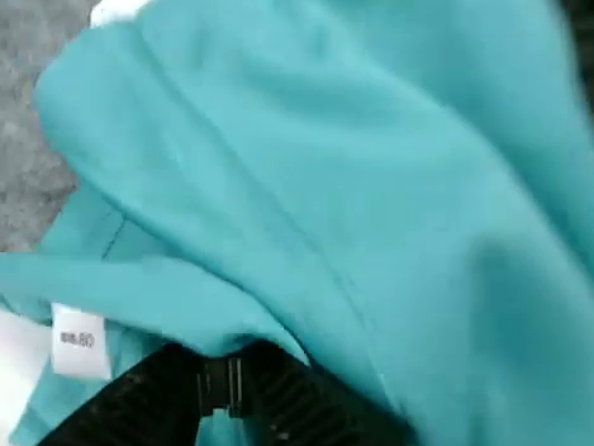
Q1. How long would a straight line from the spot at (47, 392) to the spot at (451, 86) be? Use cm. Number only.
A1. 13.2

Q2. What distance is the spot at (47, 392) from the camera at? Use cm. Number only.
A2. 14.9

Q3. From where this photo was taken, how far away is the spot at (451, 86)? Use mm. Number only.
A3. 149

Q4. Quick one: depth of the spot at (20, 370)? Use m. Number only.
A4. 0.163

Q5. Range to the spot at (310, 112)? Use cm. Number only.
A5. 14.5

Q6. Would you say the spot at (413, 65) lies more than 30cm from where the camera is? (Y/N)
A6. N

